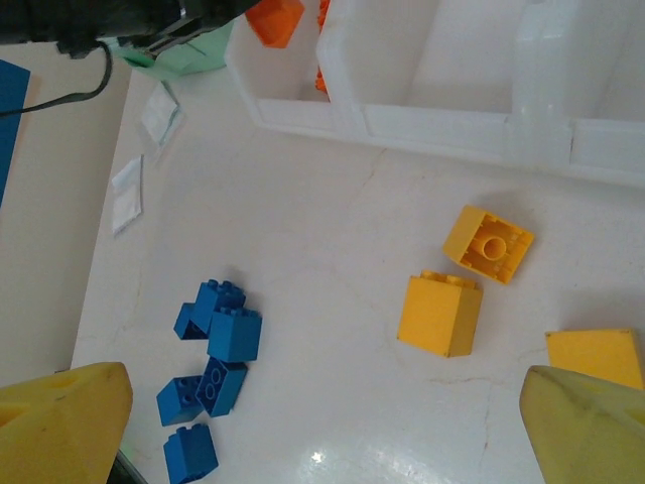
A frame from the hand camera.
If the robot turned its wrist camera as little as possible so that the yellow brick at column 601, row 353 just slipped out of view, would it turn right or left?
[a] right
[b] left
[b] left
Cropping slivers off the image's lower edge, which object is lost sooner, the yellow brick at column 601, row 353 or the yellow lego at column 489, row 246?
[a] the yellow lego
[b] the yellow brick
[b] the yellow brick
To pass between the yellow lego at column 489, row 246 and the yellow brick at column 601, row 353 without going around either, which side of the yellow lego at column 489, row 246 should the fingers skim past, left or right?
[a] left
[b] right
[b] right
Does the yellow lego at column 489, row 246 fall inside the right half of the frame?
[a] yes
[b] no
[a] yes
